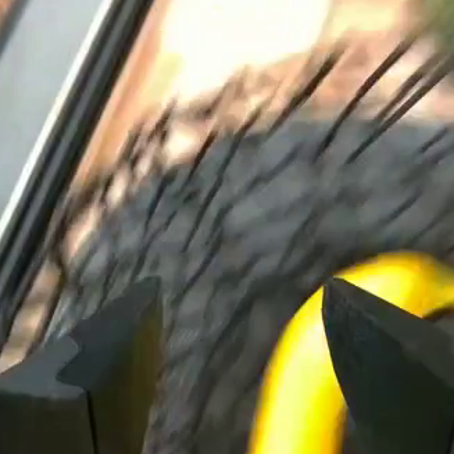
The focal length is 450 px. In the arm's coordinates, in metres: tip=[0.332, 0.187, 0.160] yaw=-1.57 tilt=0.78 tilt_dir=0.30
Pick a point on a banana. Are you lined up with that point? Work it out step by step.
Banana: at (313, 367)
Going straight down, the gripper lands at: (289, 342)
Offset right in the image: about 0.009 m
Offset up in the image: about -0.011 m
Image right, in the arm's axes = (cos(yaw), sin(yaw)) = (cos(-1.57), sin(-1.57)) = (0.001, -1.000)
Image up, in the arm's axes = (-sin(yaw), cos(yaw)) = (1.000, 0.001)
Move = offset right * image right + offset up * image up = 0.009 * (0.001, -1.000) + (-0.011) * (1.000, 0.001) = (-0.011, -0.009) m
New position = tip + move = (0.332, 0.187) + (-0.011, -0.009) = (0.321, 0.178) m
Distance to move = sqrt((-0.011)^2 + (-0.009)^2) = 0.014 m
Lined up (within 0.02 m)? 0.014 < 0.02, so yes
